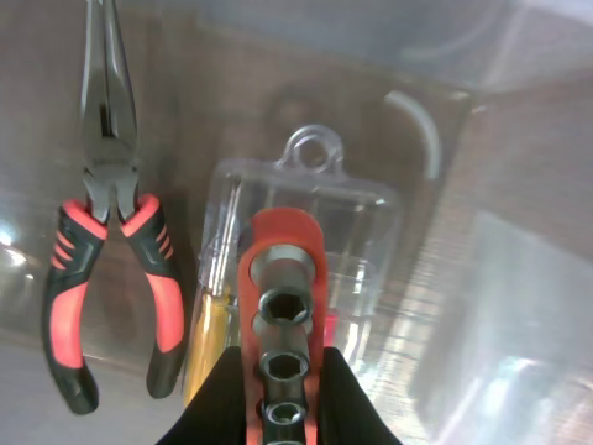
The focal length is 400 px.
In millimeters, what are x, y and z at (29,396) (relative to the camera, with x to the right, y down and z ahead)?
(-140, 91, 201)

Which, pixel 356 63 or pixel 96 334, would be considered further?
pixel 96 334

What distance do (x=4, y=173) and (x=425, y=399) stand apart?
8.81 inches

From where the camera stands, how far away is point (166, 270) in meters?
0.160

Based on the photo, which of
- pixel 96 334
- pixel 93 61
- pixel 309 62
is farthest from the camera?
pixel 96 334

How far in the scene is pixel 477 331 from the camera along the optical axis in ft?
0.622

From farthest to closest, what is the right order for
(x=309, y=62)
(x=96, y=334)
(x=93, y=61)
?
(x=96, y=334) → (x=309, y=62) → (x=93, y=61)

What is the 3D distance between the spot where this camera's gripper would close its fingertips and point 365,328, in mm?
103

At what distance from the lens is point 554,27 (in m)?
0.156

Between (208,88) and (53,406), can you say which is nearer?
(208,88)

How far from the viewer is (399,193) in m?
0.173

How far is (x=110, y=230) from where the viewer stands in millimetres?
177

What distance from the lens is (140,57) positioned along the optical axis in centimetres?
15.9

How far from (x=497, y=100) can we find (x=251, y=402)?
0.490 ft

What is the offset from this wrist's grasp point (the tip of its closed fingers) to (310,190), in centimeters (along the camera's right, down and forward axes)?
(1.1, -4.8, 7.6)

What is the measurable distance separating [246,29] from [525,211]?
0.455ft

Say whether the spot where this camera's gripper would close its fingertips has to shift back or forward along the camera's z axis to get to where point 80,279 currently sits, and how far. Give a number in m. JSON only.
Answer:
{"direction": "forward", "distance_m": 0.050}

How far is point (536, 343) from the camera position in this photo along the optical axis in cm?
19.1

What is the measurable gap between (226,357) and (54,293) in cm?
9.5

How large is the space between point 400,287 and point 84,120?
14.7 centimetres

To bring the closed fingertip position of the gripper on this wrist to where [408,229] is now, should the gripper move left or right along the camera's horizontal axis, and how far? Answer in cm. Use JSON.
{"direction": "right", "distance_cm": 5.3}

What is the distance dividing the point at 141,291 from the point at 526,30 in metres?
0.195

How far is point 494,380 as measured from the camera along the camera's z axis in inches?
7.72

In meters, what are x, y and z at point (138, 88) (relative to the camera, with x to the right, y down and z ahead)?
(-0.065, -0.055, 0.162)

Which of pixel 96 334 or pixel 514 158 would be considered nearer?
pixel 514 158

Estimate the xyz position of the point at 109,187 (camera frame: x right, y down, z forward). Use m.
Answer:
(-0.069, -0.013, 0.144)

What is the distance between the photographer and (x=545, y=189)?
172 millimetres
